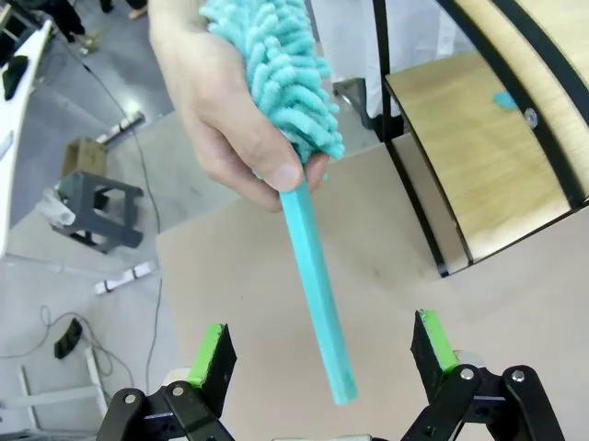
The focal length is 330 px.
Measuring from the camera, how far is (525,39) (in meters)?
0.094

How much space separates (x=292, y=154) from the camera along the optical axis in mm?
152

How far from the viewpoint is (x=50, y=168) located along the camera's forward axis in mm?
2070

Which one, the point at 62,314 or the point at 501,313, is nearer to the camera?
the point at 501,313

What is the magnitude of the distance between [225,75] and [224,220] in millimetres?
373

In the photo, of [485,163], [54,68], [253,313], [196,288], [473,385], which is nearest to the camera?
[473,385]

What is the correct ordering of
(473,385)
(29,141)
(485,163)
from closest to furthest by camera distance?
(473,385) < (485,163) < (29,141)

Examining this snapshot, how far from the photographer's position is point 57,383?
157.3 cm

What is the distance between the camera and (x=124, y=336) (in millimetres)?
1512

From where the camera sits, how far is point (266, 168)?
0.494ft

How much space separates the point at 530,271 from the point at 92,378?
77.61 inches

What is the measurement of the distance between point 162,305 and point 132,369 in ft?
1.324

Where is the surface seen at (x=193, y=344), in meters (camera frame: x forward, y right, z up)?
(0.468, -0.159, -0.179)

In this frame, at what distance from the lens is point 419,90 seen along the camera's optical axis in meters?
0.296

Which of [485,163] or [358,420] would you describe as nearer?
[485,163]

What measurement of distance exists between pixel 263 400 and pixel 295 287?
169 millimetres

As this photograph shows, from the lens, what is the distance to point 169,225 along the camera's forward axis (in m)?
1.623

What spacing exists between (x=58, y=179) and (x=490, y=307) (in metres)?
2.631

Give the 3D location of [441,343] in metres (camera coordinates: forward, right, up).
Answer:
(0.108, 0.051, -0.042)

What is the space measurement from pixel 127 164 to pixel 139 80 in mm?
677

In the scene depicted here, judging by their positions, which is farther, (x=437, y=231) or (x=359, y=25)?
(x=359, y=25)

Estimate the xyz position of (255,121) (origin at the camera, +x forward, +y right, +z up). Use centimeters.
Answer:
(14.4, -1.9, 4.7)

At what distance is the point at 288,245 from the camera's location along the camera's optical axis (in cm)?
46.5
